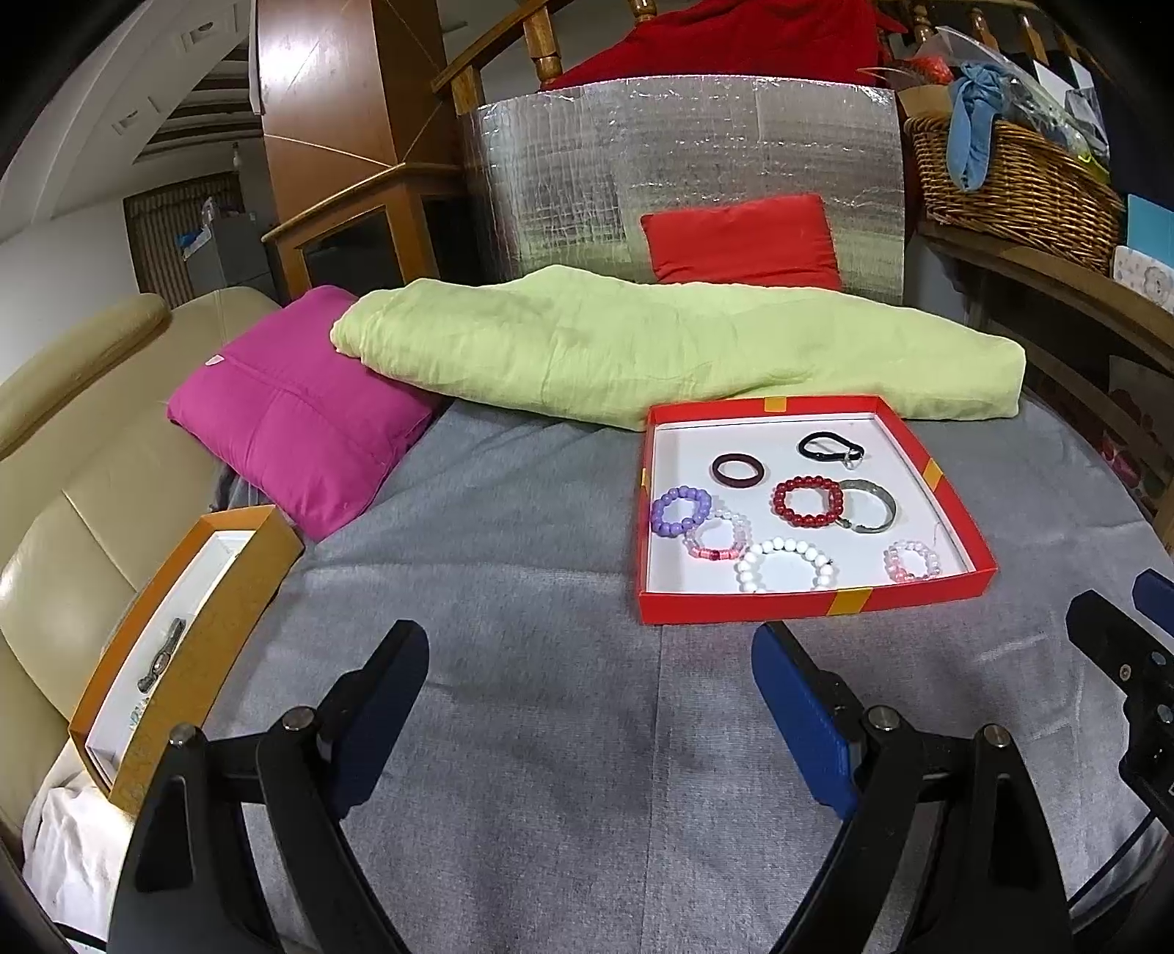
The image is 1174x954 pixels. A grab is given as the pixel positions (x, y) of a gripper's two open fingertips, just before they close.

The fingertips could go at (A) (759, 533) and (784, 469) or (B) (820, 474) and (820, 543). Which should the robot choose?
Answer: B

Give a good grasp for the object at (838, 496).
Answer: [[811, 509], [858, 510]]

